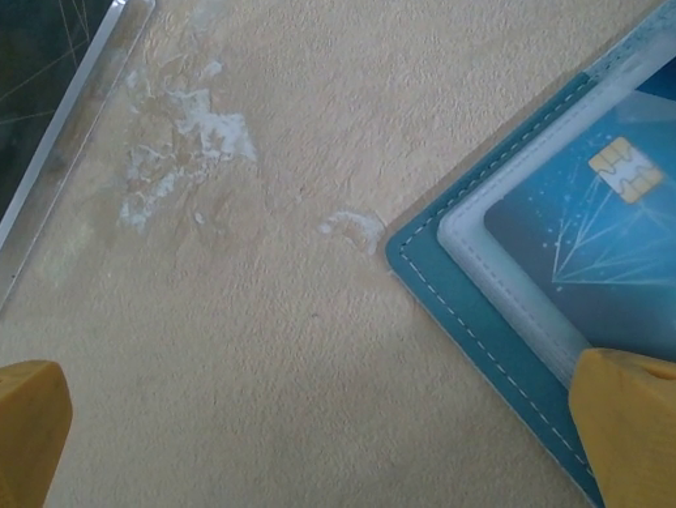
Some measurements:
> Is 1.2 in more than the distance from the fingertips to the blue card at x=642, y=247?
no
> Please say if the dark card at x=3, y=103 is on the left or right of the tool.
left
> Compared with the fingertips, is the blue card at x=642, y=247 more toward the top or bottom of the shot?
top
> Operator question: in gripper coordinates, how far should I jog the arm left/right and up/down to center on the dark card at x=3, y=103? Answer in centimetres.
7.9 cm left, then 3.6 cm up
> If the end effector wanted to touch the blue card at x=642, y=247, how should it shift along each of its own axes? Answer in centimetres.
6.1 cm right, then 2.1 cm up, then 1.1 cm forward
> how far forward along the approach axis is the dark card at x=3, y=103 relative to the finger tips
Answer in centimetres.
approx. 5.5 cm
